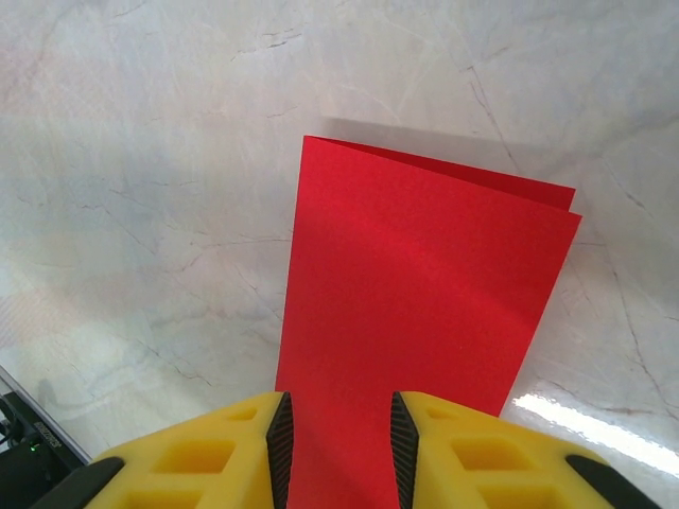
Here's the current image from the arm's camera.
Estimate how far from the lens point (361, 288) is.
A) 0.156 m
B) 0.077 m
A) 0.156 m
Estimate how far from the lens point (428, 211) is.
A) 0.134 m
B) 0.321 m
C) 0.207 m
A) 0.134 m
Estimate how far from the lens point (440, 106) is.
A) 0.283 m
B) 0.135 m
B) 0.135 m
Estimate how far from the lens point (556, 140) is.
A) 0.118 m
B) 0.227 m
A) 0.118 m
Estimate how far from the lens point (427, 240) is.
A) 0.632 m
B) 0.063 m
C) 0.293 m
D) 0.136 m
D) 0.136 m
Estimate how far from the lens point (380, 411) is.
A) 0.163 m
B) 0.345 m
A) 0.163 m
